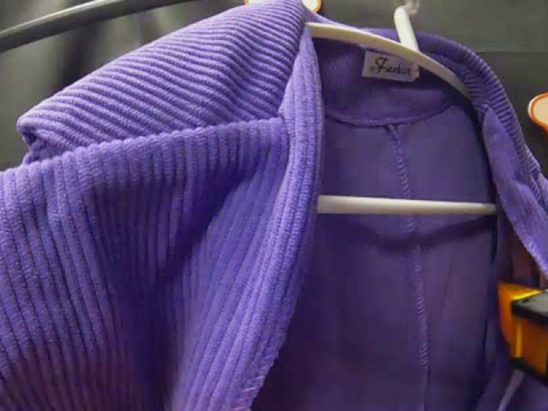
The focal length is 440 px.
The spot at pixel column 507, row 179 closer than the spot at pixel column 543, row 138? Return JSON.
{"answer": true}
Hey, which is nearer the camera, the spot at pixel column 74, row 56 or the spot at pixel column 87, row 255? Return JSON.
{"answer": "spot at pixel column 87, row 255"}
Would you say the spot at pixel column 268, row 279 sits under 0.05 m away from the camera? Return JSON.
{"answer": false}
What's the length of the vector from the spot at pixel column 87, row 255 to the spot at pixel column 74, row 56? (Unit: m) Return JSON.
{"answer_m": 0.745}
